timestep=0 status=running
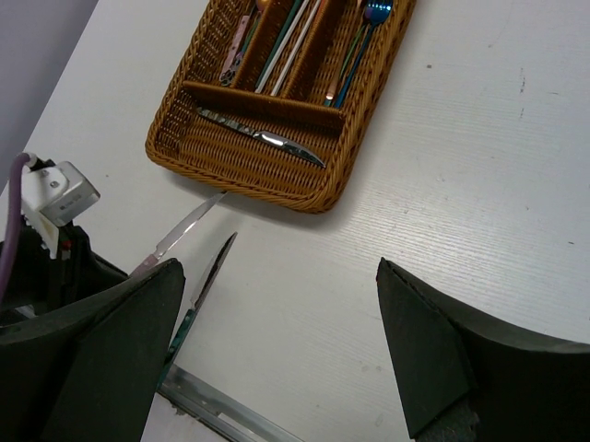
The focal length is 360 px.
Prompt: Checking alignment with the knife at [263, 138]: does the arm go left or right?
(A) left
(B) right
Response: A

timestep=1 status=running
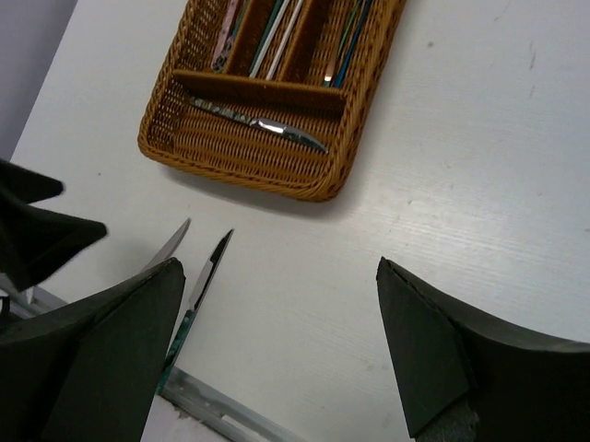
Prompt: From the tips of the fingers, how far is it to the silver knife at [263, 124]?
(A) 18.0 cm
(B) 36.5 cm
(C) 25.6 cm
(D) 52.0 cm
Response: B

